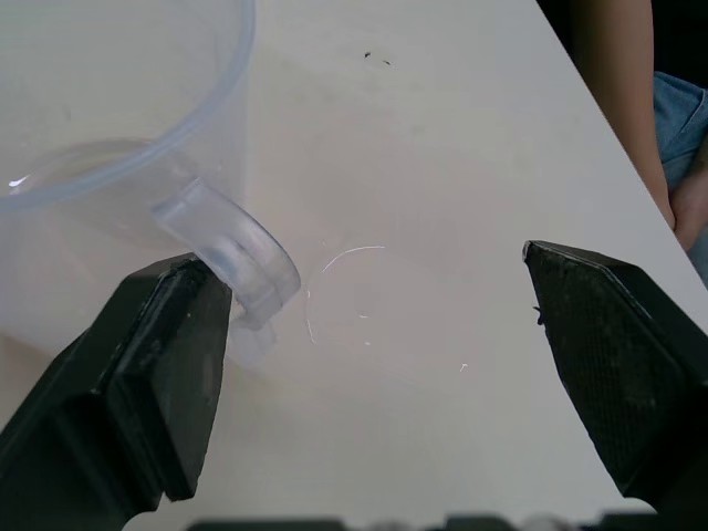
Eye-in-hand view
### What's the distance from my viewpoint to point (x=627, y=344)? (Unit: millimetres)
About 66mm from the camera.

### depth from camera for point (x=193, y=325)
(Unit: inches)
The depth is 2.7in.

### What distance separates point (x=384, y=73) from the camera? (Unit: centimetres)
Estimated at 24.4cm.

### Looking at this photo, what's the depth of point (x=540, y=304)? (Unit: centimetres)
I'd estimate 9.6cm.

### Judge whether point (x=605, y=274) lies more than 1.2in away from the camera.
yes

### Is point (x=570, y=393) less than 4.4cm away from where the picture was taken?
no

